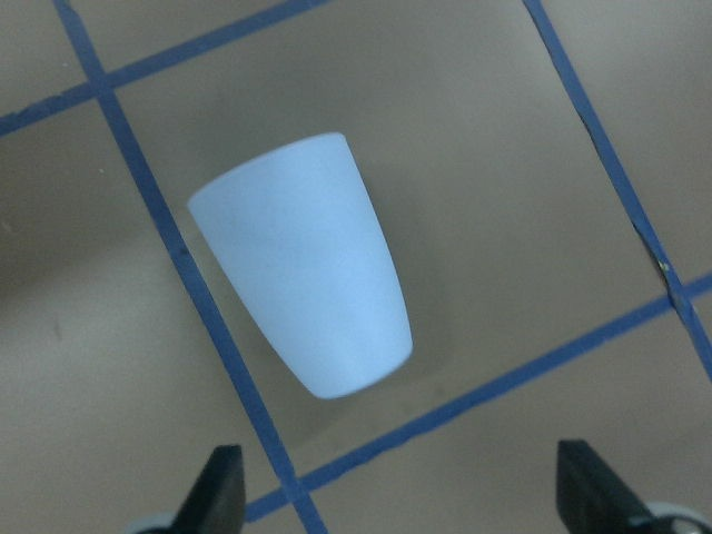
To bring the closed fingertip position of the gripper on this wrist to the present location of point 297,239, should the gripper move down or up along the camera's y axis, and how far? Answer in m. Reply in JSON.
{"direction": "up", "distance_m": 0.069}

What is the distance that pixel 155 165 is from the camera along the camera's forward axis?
27.5cm

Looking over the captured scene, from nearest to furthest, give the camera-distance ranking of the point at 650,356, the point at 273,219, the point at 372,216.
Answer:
the point at 273,219 < the point at 372,216 < the point at 650,356

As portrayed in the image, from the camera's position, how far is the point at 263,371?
27.4 centimetres

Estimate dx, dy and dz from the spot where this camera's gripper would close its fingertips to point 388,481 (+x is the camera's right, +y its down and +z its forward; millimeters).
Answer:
(5, 56, 115)

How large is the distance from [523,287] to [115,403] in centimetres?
22.6

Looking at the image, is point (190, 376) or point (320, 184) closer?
point (320, 184)

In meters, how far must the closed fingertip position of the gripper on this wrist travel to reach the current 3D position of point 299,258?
0.09

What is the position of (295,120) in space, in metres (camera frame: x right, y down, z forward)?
(-0.034, -0.081, 0.282)

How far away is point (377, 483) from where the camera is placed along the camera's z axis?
0.903 ft

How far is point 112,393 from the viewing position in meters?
0.27

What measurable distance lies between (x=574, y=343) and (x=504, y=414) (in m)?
0.06

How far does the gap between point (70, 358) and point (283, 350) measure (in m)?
0.12

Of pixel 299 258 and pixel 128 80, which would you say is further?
pixel 128 80

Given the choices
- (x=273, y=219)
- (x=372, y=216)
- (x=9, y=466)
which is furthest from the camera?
(x=9, y=466)

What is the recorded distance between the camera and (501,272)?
28.7 centimetres

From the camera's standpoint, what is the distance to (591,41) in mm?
298

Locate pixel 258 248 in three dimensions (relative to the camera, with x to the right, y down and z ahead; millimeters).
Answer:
(-40, -8, 210)

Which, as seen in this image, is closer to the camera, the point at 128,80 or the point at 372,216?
the point at 372,216

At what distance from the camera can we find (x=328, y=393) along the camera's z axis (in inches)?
9.08

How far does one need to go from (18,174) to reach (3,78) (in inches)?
2.04

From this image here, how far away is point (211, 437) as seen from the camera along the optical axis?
27.0 centimetres

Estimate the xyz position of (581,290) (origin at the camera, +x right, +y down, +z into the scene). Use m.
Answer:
(0.125, 0.012, 0.290)

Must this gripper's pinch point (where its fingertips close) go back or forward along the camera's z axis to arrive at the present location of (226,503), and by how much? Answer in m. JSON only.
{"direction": "back", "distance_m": 0.033}

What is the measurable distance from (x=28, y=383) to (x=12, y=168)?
0.11m

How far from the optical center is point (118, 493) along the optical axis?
0.868ft

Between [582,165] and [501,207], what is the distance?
54 mm
